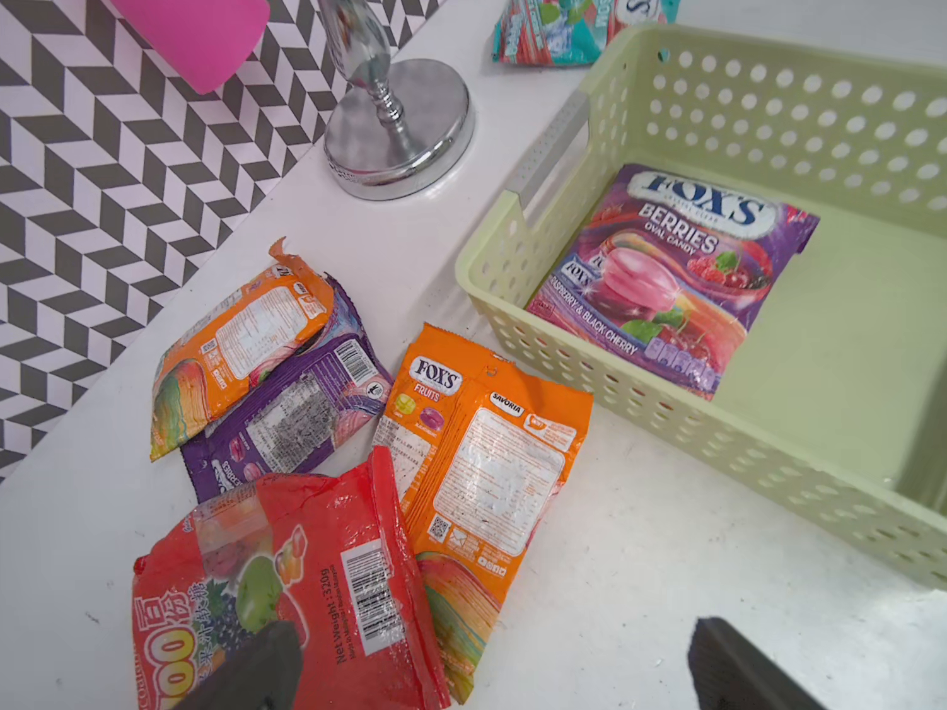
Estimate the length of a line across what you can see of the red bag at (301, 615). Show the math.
Physical span ≈ 15.9 cm
Opposite edges: (136, 657), (421, 586)
Apparent span = √((421 − 136)² + (657 − 586)²) = 294 px
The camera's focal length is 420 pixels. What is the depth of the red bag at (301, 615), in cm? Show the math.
Distance from the camera = focal length × physical span / apparent span = 420 × 15.9 / 294 = 22.7 cm
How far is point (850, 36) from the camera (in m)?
0.326
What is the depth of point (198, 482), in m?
0.310
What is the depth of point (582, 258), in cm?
28.0
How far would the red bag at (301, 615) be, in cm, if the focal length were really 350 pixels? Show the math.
Distance from the camera = focal length × physical span / apparent span = 350 × 15.9 / 294 = 18.9 cm
